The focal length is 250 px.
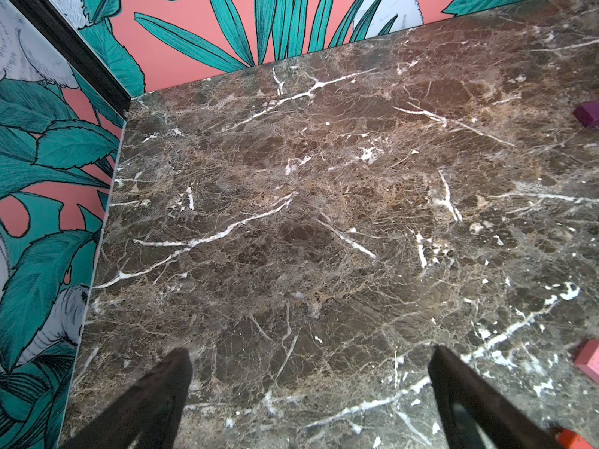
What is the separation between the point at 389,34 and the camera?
1.486 ft

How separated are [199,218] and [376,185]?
0.816ft

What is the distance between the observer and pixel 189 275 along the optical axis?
32.8 centimetres

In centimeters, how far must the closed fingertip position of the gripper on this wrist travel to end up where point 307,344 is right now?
19.1

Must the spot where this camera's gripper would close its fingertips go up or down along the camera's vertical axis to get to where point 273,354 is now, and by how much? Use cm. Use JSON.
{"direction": "down", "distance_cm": 8.2}

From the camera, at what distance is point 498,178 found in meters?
0.31

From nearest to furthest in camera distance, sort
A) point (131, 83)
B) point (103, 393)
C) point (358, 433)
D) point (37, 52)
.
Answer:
point (358, 433)
point (103, 393)
point (37, 52)
point (131, 83)

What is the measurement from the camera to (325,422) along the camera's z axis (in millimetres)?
244

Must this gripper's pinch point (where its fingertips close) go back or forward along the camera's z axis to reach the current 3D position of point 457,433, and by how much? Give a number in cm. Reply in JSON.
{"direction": "back", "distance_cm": 1.7}

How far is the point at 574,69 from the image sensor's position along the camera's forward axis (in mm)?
356

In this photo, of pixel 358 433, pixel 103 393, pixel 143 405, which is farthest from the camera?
pixel 103 393

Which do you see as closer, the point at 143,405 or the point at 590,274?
the point at 143,405

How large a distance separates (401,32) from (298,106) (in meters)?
0.24

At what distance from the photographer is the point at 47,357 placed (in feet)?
1.06

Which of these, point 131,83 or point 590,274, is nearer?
point 590,274

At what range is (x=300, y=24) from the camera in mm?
457

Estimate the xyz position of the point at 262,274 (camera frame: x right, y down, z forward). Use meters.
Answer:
(-0.044, 0.057, 0.313)

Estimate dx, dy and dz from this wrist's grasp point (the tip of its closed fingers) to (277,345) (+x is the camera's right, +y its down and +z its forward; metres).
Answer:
(-0.027, 0.075, 0.182)

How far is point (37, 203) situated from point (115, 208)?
0.08 meters

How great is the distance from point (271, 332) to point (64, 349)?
28.4cm

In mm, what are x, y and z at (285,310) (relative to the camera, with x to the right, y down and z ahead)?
(-16, 91, 291)

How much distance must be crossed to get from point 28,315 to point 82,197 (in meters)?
0.17

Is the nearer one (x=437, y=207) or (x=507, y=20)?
(x=437, y=207)

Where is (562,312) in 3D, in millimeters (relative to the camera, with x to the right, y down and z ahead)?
(264, 82, 245)

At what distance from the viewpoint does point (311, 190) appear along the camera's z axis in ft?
1.14

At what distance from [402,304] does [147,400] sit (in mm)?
254

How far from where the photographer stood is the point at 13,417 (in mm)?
283
